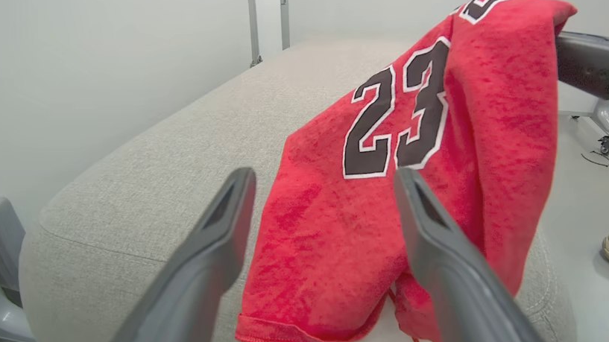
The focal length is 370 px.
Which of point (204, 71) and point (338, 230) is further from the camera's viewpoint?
point (204, 71)

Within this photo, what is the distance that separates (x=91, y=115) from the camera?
748mm

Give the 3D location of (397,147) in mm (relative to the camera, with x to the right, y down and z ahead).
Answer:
(57, -15, 223)

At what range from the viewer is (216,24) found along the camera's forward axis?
113.9 centimetres

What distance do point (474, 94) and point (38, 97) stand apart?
715 millimetres

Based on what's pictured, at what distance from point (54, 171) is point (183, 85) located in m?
0.429

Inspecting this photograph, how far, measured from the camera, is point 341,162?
0.869 feet

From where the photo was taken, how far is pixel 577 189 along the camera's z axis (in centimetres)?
96.7

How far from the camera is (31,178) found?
25.61 inches

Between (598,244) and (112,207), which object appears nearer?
(112,207)

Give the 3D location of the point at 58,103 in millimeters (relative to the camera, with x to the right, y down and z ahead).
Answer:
(-440, -121, 676)

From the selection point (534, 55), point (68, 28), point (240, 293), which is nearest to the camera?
point (534, 55)

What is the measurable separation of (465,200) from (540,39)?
0.080 meters

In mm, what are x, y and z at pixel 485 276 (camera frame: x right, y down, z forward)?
(33, 19, 66)

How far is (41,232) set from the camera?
38.7 cm

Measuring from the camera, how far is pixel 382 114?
0.803 feet

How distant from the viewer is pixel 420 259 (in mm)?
81

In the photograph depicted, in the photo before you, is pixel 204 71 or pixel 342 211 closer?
pixel 342 211

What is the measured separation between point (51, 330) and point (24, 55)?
17.68 inches

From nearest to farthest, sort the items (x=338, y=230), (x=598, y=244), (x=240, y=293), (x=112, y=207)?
1. (x=338, y=230)
2. (x=240, y=293)
3. (x=112, y=207)
4. (x=598, y=244)

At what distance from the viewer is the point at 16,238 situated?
24.77 inches

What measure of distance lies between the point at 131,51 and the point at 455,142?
82.8 cm

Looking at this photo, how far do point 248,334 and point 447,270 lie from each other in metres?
0.238
